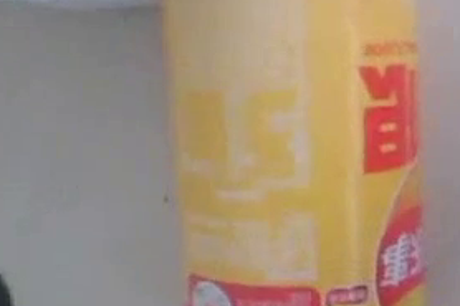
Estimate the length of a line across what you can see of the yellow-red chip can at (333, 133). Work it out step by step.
Physical size ≈ 6.0 cm
Endpoints: (176, 139), (421, 130)
Size in pixels = √((421 − 176)² + (139 − 130)²) = 245 px
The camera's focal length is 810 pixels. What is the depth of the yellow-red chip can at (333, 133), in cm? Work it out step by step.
Distance from the camera = focal length × physical size ÷ size in pixels = 810 × 6.0 ÷ 245 = 19.8 cm
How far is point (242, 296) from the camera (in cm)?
19.1
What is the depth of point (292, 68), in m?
0.180
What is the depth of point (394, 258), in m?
0.196
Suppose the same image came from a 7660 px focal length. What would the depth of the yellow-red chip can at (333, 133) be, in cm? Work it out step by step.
Distance from the camera = focal length × physical size ÷ size in pixels = 7660 × 6.0 ÷ 245 = 187.6 cm
